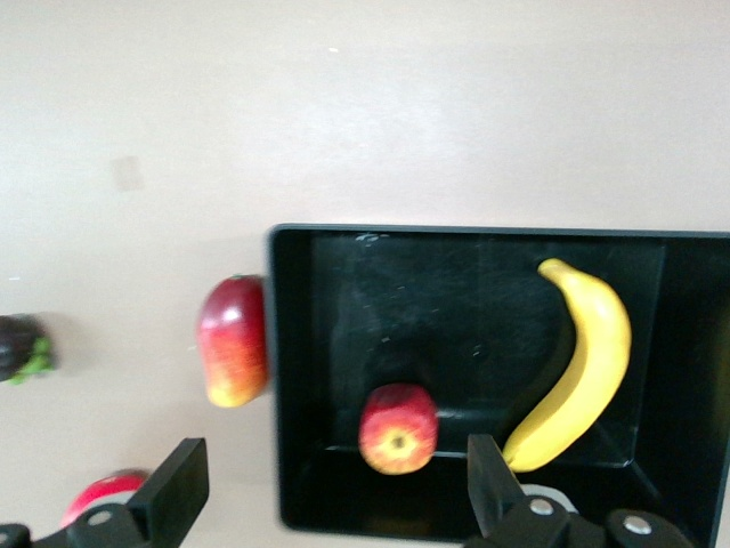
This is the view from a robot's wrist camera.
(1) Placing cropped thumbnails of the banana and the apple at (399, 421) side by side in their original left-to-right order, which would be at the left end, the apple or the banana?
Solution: The apple
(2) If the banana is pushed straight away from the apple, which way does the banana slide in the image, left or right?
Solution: Right
